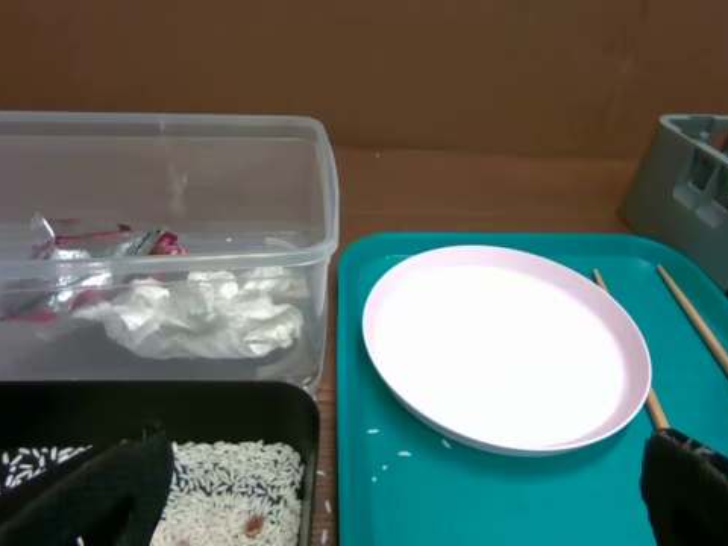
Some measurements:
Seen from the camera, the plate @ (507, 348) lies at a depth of 13.1 inches.
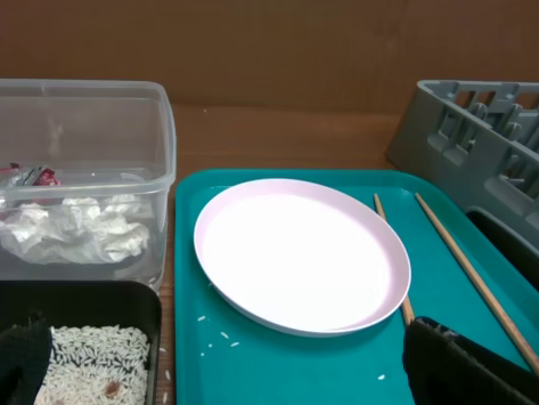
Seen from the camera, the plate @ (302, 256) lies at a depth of 13.1 inches.
